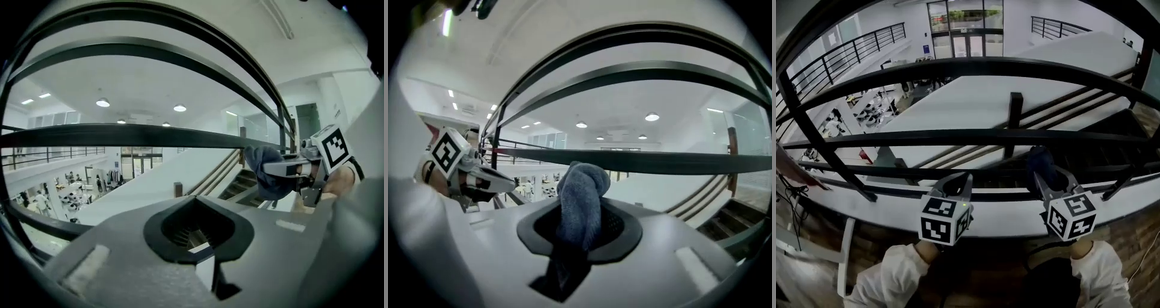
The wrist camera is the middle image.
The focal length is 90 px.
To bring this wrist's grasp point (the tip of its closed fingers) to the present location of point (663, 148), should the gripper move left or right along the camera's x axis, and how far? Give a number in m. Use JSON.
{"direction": "right", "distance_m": 5.241}

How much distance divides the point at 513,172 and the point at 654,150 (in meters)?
8.664

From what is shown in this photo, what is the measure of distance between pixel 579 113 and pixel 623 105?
2.429m

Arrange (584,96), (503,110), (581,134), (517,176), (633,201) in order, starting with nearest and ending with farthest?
1. (503,110)
2. (633,201)
3. (517,176)
4. (584,96)
5. (581,134)

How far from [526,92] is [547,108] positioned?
1.253 meters

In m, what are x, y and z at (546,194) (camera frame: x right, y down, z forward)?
(-1.964, 2.291, 4.472)

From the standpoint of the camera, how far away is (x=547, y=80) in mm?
2823

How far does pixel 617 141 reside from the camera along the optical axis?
592.7 cm

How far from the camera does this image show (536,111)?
367.3cm

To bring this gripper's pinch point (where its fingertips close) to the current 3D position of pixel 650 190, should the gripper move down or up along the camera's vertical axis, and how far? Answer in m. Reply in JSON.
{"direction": "down", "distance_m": 0.570}

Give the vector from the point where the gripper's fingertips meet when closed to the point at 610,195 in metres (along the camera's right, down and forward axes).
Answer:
(0.514, 0.739, 1.417)

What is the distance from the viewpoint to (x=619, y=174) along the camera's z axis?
7.280 m

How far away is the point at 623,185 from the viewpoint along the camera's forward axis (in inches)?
56.99

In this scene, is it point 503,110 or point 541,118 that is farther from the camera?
point 541,118

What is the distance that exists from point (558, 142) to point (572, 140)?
3.394 ft

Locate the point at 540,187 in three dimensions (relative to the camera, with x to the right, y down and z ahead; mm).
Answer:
(-1985, 1701, 3945)

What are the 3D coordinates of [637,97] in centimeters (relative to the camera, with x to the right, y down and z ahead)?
(237.4, -238.1, 323.6)

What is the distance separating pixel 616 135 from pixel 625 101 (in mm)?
2438

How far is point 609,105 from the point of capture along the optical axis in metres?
4.072

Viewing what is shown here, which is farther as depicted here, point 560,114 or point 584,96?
point 560,114

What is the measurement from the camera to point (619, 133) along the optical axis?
569.2cm

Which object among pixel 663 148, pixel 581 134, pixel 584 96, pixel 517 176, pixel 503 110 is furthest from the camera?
pixel 581 134

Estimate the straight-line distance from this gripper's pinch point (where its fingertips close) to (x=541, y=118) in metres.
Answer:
4.673

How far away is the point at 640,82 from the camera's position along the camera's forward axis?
2.517 meters

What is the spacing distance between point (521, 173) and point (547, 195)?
2.251m

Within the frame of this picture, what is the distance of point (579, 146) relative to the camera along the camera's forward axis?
7.459 meters

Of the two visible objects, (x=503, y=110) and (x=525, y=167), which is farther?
(x=525, y=167)
